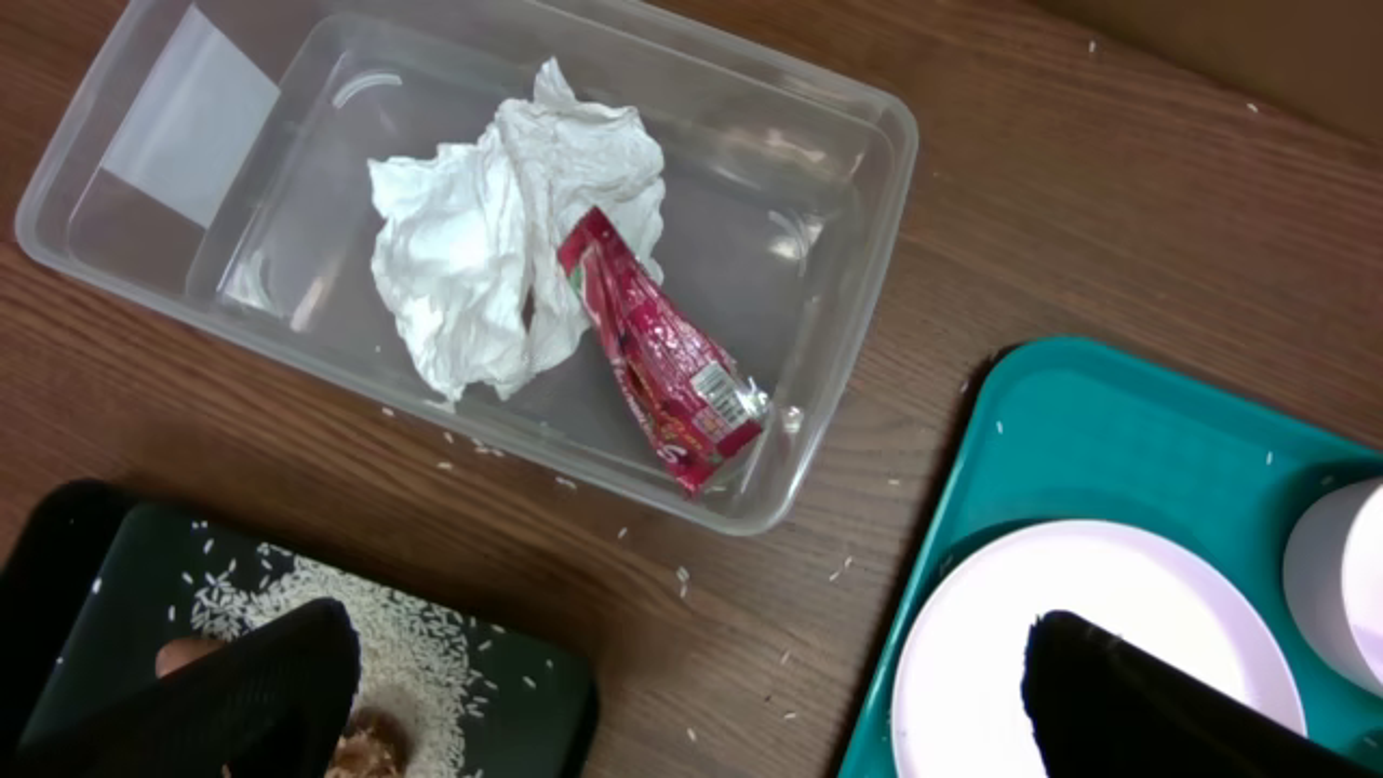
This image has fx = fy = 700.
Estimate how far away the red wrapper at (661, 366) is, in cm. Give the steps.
Physical size ≈ 13.1 cm
Opposite edges: (564, 242), (731, 454)
Size in pixels = √((731 - 564)² + (454 - 242)²) = 270 px
Depth = focal length · physical size / size in pixels = 700 · 13.1 / 270 = 34.0 cm
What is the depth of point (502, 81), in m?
0.387
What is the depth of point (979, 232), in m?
0.384
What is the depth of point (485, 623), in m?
0.341
